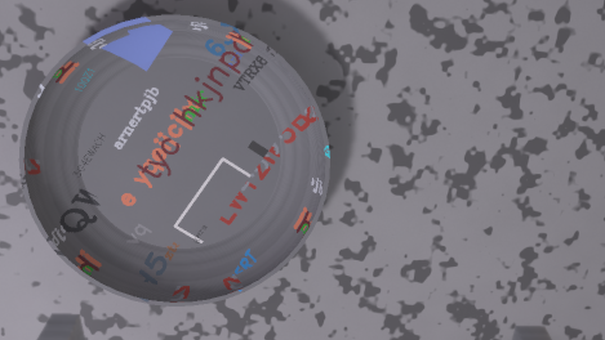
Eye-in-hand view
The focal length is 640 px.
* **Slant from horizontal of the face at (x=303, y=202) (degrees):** 46
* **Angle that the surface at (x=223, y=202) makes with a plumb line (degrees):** 90
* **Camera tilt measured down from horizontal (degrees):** 70
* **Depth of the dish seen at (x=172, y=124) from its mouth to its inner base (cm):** 1.4
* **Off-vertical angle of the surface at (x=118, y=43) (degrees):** 46
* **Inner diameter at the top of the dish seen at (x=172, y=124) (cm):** 10.3
